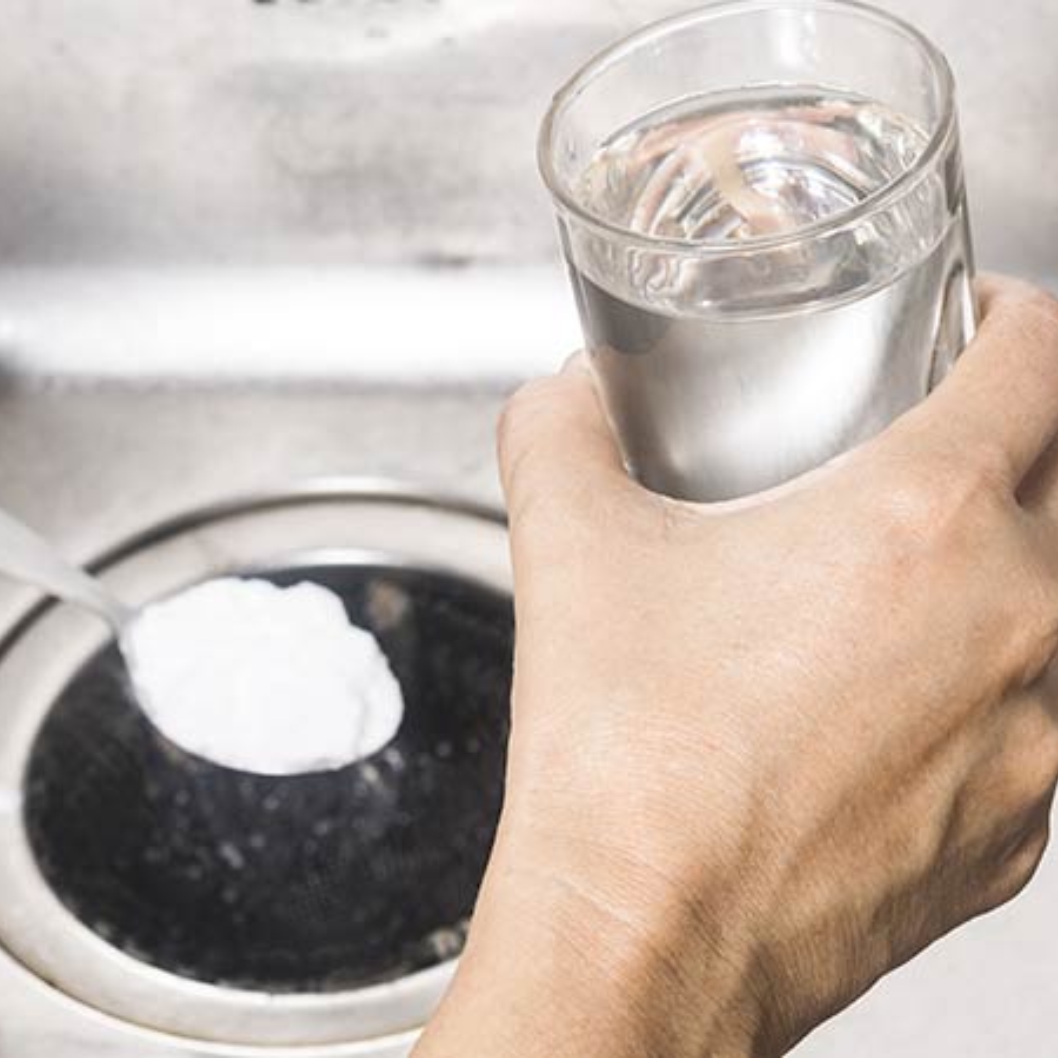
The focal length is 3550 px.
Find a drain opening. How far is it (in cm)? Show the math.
Location: (226, 842)
Edges: (10, 955), (509, 603)
Size in the image = sqrt((509 - 10)^2 + (955 - 603)^2) = 611 px
Actual size ≈ 10.7 cm
Depth = focal length * actual size / size in the image = 3550 * 10.7 / 611 = 62.2 cm
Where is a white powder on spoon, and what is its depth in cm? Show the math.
Location: (262, 675)
Edges: (125, 640), (403, 713)
Size in the image = sqrt((403 - 125)^2 + (713 - 640)^2) = 287 px
Actual size ≈ 5.1 cm
Depth = focal length * actual size / size in the image = 3550 * 5.1 / 287 = 63.1 cm
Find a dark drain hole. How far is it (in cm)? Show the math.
Location: (288, 833)
Edges: (57, 894), (504, 734)
Size in the image = sqrt((504 - 57)^2 + (894 - 734)^2) = 475 px
Actual size ≈ 8.3 cm
Depth = focal length * actual size / size in the image = 3550 * 8.3 / 475 = 62.0 cm
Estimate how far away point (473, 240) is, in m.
0.718
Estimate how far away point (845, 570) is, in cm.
46.3
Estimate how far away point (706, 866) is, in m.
0.463
